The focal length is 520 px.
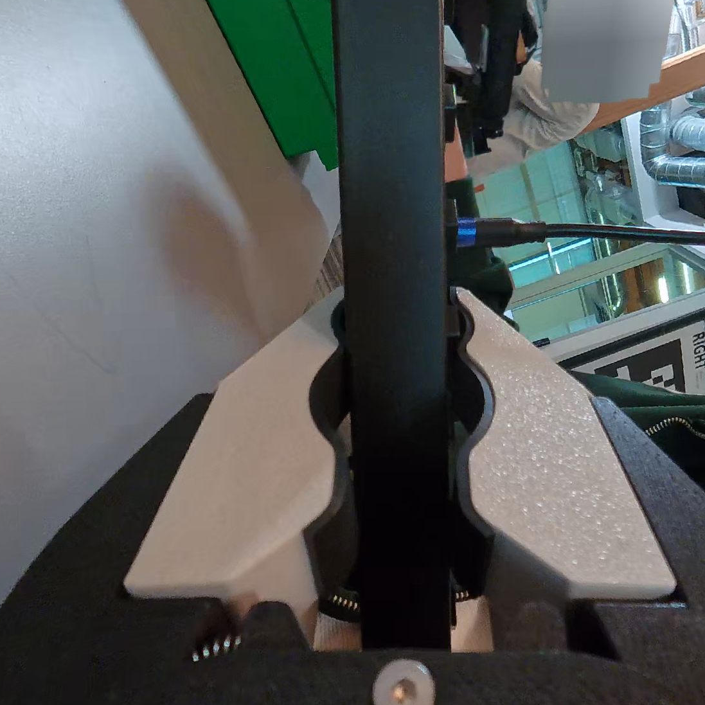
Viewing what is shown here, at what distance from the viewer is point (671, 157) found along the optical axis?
3.686m

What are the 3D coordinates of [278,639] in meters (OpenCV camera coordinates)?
(-0.008, 0.032, 0.059)

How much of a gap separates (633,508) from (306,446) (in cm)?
5.0

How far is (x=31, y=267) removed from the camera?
13.9cm

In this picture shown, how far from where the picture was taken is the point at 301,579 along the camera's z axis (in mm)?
70

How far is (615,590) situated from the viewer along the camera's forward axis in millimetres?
61

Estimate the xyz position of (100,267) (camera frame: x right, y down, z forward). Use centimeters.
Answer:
(-7.3, -2.6, 16.3)

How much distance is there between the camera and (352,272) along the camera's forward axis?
97 mm

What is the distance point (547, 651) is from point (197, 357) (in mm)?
164

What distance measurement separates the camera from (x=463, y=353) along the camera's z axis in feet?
0.340

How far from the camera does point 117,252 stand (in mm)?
173

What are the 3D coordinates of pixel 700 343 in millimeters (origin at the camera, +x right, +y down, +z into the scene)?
(609, -17, 834)

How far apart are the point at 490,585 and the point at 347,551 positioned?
0.021 meters

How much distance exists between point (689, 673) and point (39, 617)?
0.073 meters

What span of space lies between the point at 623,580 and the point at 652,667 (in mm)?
10

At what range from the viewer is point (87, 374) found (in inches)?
5.66

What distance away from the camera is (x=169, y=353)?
0.181 meters
